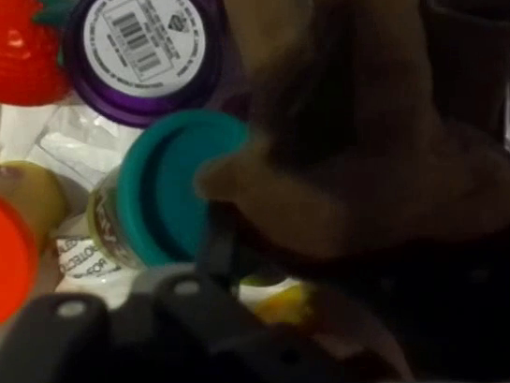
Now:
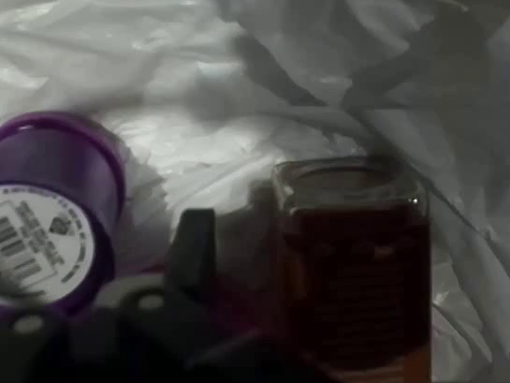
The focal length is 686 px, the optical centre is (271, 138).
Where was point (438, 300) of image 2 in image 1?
[509, 135]
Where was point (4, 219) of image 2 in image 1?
[131, 14]
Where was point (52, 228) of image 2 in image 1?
[171, 25]
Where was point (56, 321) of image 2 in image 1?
on the gripper
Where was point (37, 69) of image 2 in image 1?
out of view
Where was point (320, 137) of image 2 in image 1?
out of view
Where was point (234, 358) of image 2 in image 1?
on the gripper
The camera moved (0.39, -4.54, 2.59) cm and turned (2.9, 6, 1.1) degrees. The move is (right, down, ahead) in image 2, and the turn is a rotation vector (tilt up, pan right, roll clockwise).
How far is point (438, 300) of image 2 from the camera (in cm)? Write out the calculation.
Match in image 1: (509, 135)
Lens distortion: small
With the camera's turn undone = (509, 135) rotated by (-2.9, -6, -1.1) degrees = (431, 166)
Parallax in y = 166 - 300 = -134 px
Pixels from centre = 166 - 138 = 28 px
Depth = (focal length * move down - pixels from centre * move ahead) / parallax = (686 * (-4.54) - 28 * 2.59) / (-134) = (-3114.44 - 72.52) / (-134) = -3186.96 / (-134) = 23.8 cm
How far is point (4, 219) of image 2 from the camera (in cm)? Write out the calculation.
Match in image 1: (131, 14)
Lens distortion: small
With the camera's turn undone = (131, 14) rotated by (-2.9, -6, -1.1) degrees = (54, 50)
Parallax in y = 50 - 219 = -169 px
Pixels from centre = 50 - 138 = -88 px
Depth = (focal length * move down - pixels from centre * move ahead) / parallax = (686 * (-4.54) - (-88) * 2.59) / (-169) = (-3114.44 - (-227.92)) / (-169) = -2886.52 / (-169) = 17.1 cm
